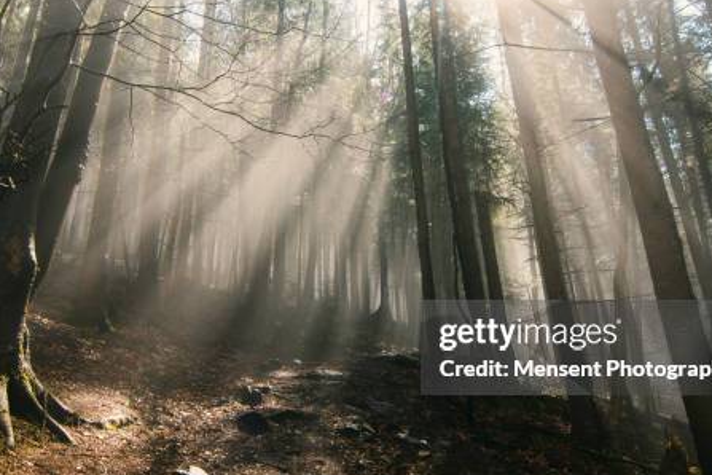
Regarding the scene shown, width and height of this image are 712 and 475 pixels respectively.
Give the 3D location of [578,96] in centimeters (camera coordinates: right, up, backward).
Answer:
(834, 530, -1887)

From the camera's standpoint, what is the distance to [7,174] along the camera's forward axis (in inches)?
225

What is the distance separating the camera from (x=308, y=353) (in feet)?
51.3

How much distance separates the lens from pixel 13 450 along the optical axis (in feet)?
15.1

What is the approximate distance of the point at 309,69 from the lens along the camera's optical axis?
61.2 ft

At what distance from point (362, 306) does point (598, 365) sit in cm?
1815

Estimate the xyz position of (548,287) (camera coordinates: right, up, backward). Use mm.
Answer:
(3356, -878, -8749)

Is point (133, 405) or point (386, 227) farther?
point (386, 227)

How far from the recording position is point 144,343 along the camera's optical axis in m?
11.1

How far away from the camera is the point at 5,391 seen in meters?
5.16

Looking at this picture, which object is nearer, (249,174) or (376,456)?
(376,456)

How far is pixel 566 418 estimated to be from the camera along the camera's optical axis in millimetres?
9626

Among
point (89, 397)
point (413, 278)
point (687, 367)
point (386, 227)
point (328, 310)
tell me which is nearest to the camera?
point (687, 367)

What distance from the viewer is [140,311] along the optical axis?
45.9 feet

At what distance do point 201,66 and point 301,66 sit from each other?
3842mm

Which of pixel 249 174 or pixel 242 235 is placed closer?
pixel 249 174

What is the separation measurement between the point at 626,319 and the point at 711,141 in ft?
32.2

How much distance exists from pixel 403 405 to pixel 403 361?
3529 mm

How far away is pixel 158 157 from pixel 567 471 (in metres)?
15.4

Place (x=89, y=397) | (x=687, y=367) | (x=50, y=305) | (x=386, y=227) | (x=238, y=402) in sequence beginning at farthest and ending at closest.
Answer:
(x=386, y=227) → (x=50, y=305) → (x=238, y=402) → (x=89, y=397) → (x=687, y=367)

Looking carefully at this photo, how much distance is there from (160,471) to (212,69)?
18.2 m

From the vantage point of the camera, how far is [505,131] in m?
16.2

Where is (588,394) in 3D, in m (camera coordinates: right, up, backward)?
(3.84, -2.60, -8.31)
